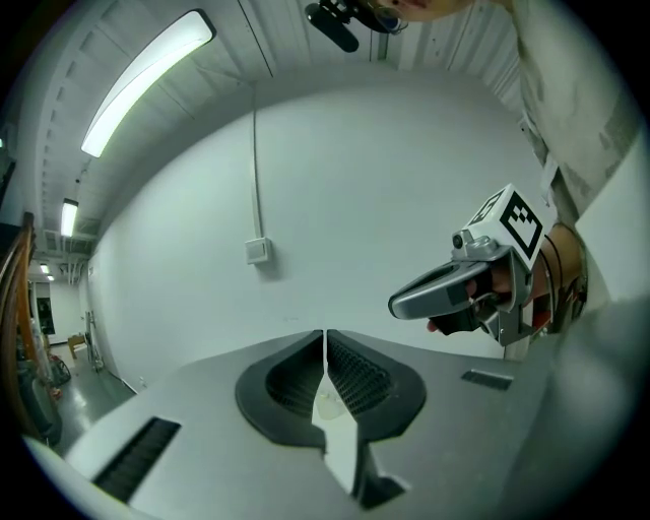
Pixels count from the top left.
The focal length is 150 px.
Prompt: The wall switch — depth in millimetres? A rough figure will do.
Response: 525 mm.

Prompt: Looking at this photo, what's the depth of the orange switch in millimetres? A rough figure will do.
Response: I can't find the orange switch in this picture.

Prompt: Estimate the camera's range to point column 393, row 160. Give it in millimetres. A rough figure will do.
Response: 531 mm.

